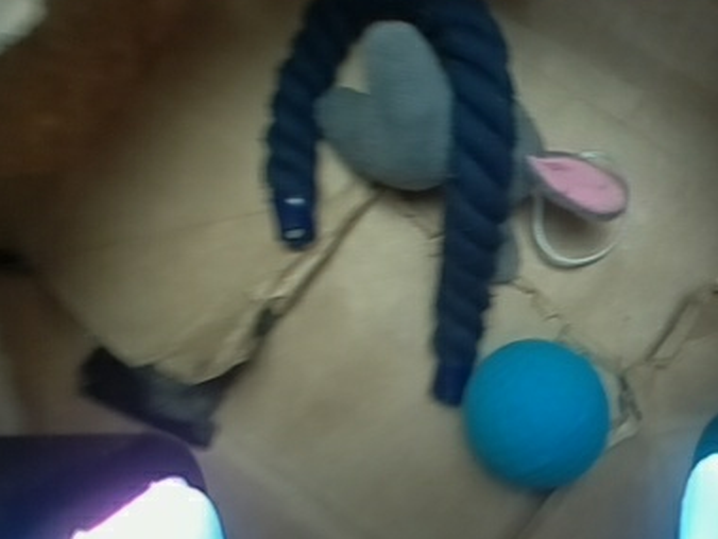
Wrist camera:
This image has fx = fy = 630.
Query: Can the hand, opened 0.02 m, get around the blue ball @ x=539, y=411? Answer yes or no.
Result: no
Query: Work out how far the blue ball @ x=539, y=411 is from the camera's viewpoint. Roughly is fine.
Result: 0.16 m
